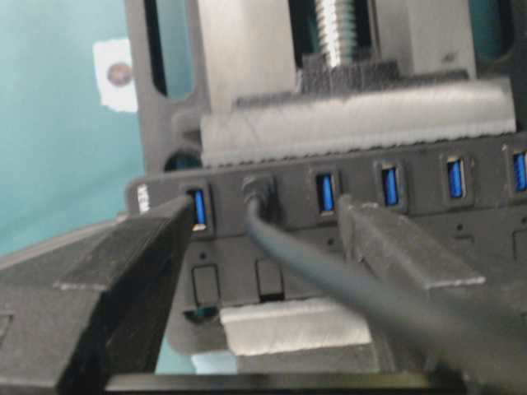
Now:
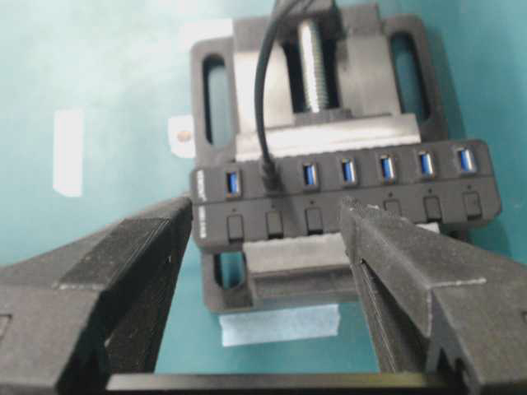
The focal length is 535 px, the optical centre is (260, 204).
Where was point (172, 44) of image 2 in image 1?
out of view
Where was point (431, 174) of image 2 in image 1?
out of view
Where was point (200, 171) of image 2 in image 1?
[143, 187]
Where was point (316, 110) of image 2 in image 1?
[337, 62]
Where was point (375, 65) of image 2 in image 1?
out of view
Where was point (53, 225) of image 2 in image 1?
out of view
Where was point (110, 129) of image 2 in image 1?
[2, 63]
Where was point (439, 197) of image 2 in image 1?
out of view
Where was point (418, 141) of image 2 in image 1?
[512, 128]
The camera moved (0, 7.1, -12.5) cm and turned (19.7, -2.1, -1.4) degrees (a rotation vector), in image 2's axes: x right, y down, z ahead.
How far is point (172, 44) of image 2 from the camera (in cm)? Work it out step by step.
Same point in image 1: out of view, so can't triangulate
Depth ≈ 39.0 cm
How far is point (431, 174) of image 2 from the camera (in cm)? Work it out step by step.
Same point in image 1: out of view, so can't triangulate
Depth ≈ 28.1 cm
